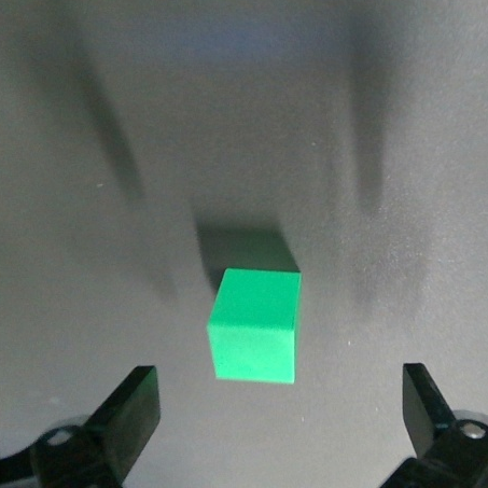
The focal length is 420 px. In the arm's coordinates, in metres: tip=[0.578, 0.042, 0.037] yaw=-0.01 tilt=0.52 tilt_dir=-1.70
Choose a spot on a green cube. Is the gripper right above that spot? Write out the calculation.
Green cube: at (253, 321)
Where the gripper would land: (284, 371)
Offset right in the picture ≈ -0.011 m
Offset up in the picture ≈ 0.023 m
Picture right, in the arm's axes = (cos(yaw), sin(yaw)) = (cos(-0.01), sin(-0.01)) = (1.000, -0.010)
Picture up, in the arm's axes = (-sin(yaw), cos(yaw)) = (0.010, 1.000)
Move = offset right × picture right + offset up × picture up = -0.011 × (1.000, -0.010) + 0.023 × (0.010, 1.000) = (-0.011, 0.023) m
Target = tip + move = (0.578, 0.042) + (-0.011, 0.023) = (0.567, 0.065) m
Distance to move = √((-0.011)² + 0.023²) = 0.025 m
Lined up (within 0.02 m)? 0.025 ≥ 0.02, so no
